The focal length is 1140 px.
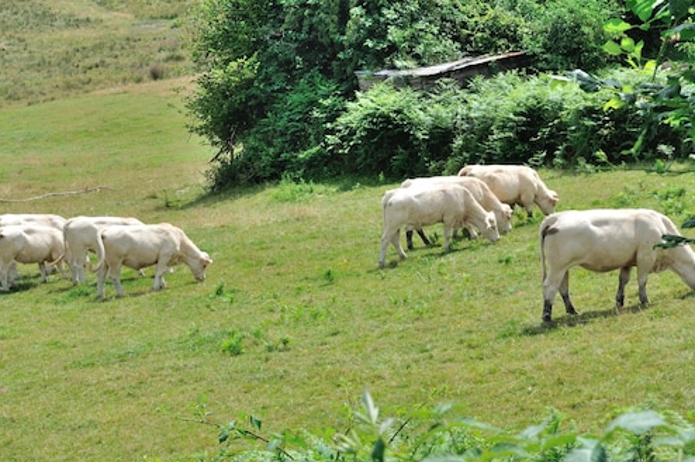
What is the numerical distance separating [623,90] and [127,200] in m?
33.2

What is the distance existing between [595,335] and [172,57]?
195ft

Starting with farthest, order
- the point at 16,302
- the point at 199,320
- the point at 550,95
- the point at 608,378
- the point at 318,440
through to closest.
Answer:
the point at 550,95
the point at 16,302
the point at 199,320
the point at 608,378
the point at 318,440

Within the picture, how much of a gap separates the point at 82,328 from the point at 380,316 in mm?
5669

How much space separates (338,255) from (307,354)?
708 cm

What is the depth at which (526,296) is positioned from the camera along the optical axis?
17.6 m

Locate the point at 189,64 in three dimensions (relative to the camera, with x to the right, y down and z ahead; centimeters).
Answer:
(-958, -1009, 6895)

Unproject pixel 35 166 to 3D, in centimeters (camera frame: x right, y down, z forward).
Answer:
(-1250, -257, 4573)

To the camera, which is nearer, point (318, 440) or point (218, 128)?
point (318, 440)

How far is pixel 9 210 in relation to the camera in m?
37.9

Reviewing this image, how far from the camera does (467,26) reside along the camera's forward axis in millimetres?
38185

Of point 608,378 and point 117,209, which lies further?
point 117,209

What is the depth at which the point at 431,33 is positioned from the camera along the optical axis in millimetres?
37065

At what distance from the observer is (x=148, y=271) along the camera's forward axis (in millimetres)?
25911

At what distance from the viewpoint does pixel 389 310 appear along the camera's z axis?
1828 centimetres

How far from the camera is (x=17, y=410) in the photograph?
50.7 ft

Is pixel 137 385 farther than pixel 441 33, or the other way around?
pixel 441 33

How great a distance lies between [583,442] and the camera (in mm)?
2426

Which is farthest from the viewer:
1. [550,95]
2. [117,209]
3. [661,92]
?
[117,209]

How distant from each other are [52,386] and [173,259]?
289 inches

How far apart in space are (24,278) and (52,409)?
11.7m

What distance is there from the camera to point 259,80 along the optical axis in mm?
37715

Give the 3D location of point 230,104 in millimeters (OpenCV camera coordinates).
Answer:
(-3886, -4165, 37686)
